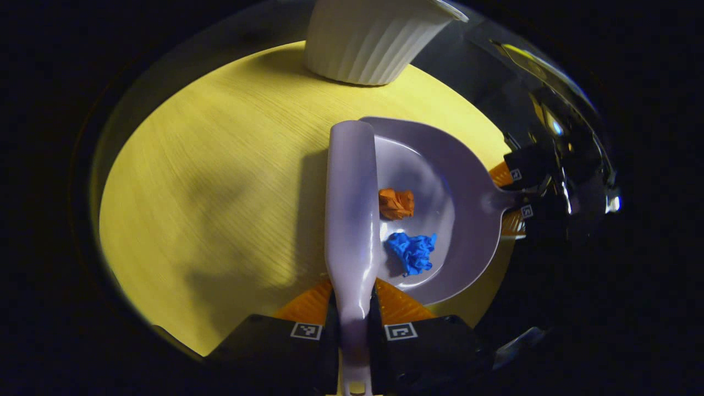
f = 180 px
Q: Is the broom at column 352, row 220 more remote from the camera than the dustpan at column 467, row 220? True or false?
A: false
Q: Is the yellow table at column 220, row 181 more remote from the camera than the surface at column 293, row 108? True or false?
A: false
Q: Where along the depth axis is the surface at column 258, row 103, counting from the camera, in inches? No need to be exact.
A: 7 inches
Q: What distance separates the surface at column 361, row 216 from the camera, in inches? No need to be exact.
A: 5 inches
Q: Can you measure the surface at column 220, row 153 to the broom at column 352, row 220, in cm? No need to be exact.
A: 16 centimeters
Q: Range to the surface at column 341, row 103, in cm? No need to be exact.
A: 20 centimeters
